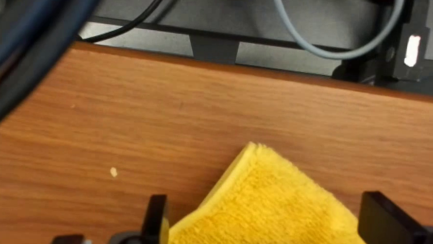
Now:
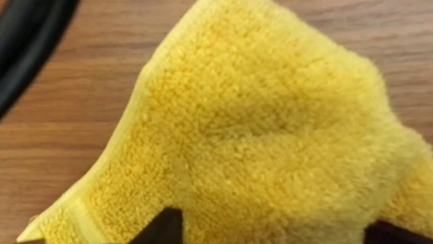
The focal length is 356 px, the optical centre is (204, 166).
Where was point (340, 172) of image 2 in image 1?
out of view
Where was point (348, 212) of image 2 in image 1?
out of view
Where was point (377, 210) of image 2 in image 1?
out of view
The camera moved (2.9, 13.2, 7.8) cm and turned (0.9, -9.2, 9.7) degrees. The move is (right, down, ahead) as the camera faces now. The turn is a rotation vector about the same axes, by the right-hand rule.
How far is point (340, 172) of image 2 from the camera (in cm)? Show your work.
In image 1: out of view, so can't triangulate
Depth ≈ 13.1 cm
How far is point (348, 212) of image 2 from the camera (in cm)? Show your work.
In image 1: out of view, so can't triangulate
Depth ≈ 13.1 cm
